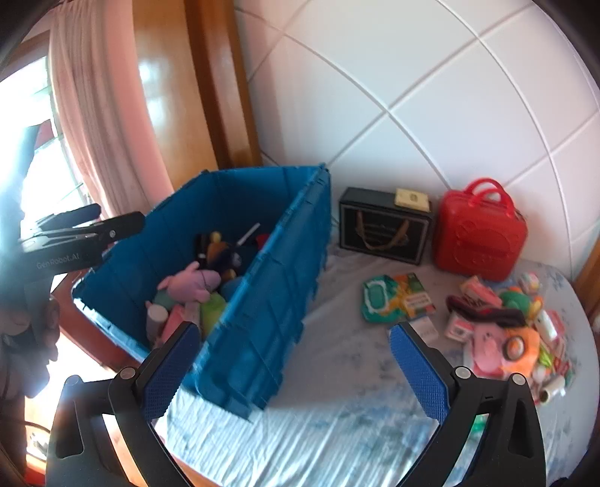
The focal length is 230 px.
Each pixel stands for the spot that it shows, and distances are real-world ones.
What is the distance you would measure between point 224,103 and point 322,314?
704 mm

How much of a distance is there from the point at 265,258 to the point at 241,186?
1.486 ft

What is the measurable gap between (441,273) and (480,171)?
36.2cm

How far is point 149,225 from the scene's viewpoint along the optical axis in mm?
492

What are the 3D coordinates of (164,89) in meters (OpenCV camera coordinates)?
(-0.464, -0.587, 0.555)

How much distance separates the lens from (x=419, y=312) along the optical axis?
515mm

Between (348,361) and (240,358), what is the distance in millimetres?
323

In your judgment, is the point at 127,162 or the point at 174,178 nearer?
the point at 174,178

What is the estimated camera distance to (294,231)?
1.216ft

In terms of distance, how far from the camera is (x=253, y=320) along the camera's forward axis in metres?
0.260

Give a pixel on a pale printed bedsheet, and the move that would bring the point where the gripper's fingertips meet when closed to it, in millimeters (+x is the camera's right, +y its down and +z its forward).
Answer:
(338,375), offset (91, 225, 322)

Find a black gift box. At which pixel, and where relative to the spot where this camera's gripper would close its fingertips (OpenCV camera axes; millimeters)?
(383, 229), offset (253, -114, 508)

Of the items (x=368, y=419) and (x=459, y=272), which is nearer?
(x=368, y=419)

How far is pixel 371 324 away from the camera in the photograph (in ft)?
1.751

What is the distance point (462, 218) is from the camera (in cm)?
48.8

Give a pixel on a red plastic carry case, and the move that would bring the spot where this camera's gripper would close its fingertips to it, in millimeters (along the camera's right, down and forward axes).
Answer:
[480, 232], offset (501, -98, 348)

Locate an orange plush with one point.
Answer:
[530, 357]

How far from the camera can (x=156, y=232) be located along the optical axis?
0.517 metres

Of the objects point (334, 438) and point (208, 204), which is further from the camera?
point (208, 204)

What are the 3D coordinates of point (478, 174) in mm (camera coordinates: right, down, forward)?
(578, -258, 527)

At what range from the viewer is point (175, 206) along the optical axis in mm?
569
